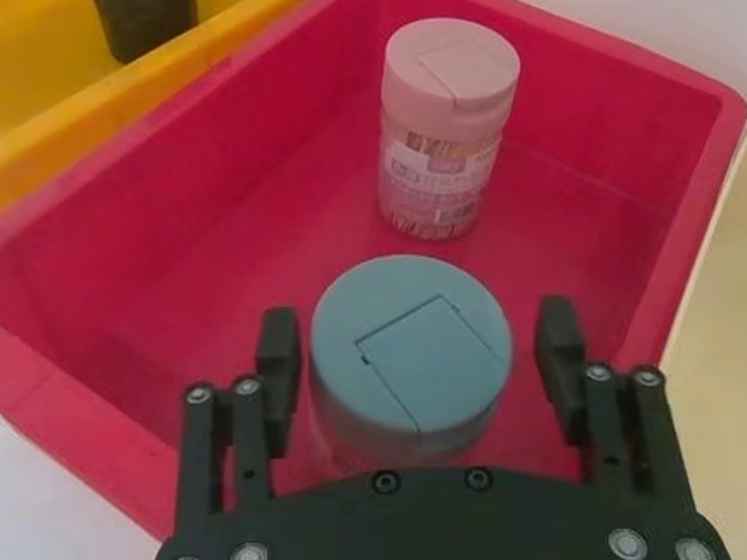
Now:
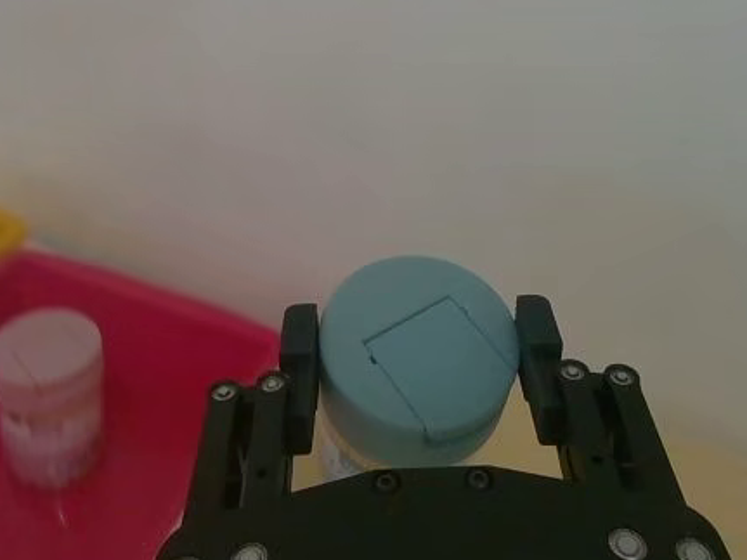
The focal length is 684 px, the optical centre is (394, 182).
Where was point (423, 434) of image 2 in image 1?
moved
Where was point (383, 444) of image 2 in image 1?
moved
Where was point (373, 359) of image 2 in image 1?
moved
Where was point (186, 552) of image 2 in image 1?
on the gripper
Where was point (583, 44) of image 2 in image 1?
out of view
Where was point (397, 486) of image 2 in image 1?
on the gripper
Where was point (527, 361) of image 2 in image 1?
on the gripper
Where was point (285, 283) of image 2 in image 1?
[687, 37]
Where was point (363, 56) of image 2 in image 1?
out of view
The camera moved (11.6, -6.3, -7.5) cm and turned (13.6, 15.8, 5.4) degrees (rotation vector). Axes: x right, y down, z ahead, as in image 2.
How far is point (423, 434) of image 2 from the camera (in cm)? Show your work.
Match in image 1: it moved, so can't triangulate
Depth by eye ≈ 14.8 cm
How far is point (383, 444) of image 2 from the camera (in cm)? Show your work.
Match in image 1: it moved, so can't triangulate
Depth by eye ≈ 15.1 cm
